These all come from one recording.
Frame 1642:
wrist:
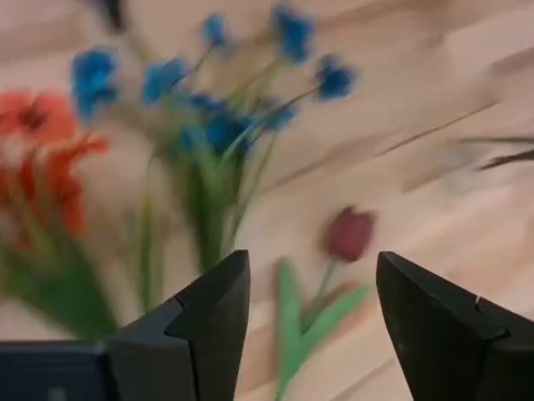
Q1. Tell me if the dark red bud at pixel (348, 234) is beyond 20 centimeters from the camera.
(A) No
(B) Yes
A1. (B)

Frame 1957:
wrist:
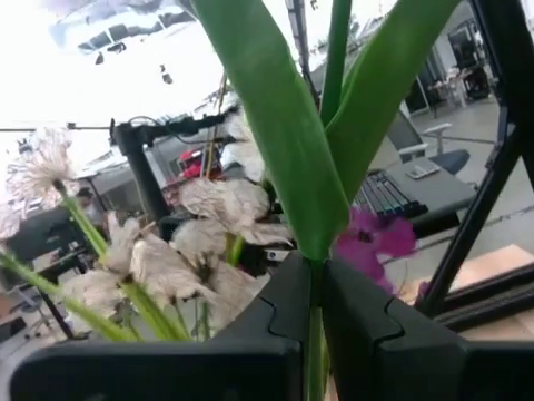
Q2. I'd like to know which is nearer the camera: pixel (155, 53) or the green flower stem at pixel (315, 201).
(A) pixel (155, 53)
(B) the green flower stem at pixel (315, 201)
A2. (B)

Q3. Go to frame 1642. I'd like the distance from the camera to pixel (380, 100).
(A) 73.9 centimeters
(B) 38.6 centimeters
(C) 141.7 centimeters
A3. (B)

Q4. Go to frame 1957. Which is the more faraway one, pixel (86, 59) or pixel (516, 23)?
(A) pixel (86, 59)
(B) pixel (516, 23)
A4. (A)

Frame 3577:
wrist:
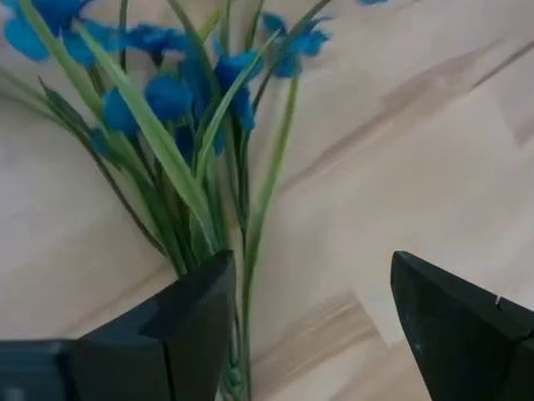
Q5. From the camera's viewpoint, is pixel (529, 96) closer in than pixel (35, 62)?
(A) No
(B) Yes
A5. (A)

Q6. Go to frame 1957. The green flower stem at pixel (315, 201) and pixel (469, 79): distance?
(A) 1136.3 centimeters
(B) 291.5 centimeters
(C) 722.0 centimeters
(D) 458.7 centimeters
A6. (D)

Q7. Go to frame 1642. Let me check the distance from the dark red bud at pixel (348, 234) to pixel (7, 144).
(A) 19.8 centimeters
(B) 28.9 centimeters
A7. (B)

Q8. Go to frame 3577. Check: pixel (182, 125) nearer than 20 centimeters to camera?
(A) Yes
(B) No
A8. (A)

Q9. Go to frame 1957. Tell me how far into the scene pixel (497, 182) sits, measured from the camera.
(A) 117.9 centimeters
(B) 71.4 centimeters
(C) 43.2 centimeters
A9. (C)

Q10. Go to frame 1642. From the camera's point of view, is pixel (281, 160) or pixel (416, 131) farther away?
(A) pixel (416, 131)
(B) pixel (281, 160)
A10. (A)

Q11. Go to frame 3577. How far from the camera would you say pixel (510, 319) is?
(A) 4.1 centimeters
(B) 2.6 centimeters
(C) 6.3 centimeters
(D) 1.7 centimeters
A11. (C)

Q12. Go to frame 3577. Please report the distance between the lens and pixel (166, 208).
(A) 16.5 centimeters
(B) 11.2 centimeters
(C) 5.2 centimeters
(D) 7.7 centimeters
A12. (A)

